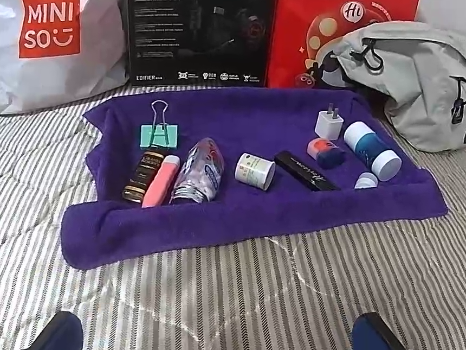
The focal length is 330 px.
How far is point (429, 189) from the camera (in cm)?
30.0
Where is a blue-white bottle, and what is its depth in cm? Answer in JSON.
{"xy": [371, 151], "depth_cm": 34.2}
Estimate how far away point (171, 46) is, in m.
0.434
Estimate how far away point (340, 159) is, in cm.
35.7
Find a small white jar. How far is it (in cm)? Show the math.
Location: (254, 171)
Edge pixels: (235, 165), (272, 177)
Apparent span = √((272 - 235)² + (177 - 165)²) = 39 px
Actual span ≈ 3.7 cm
Depth = focal length · actual span / apparent span = 330 · 3.7 / 39 = 31.3 cm
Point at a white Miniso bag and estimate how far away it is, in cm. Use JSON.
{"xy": [50, 18], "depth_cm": 31.7}
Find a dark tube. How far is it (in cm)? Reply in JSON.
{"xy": [141, 175], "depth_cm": 31.6}
